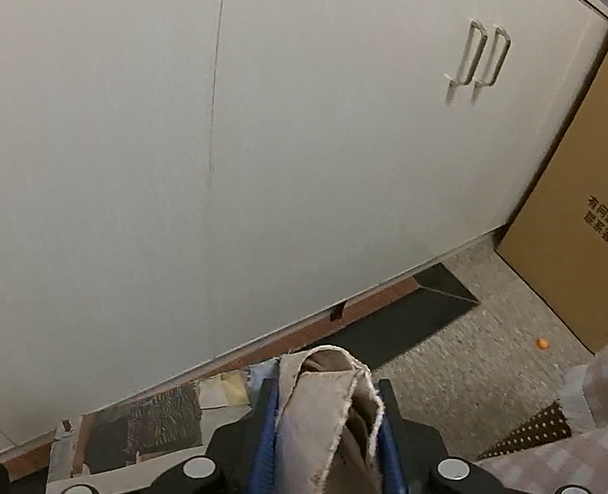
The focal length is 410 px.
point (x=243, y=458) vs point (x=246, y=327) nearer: Point (x=243, y=458)
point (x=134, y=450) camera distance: 120 mm
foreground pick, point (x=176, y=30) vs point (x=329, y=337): Point (x=176, y=30)
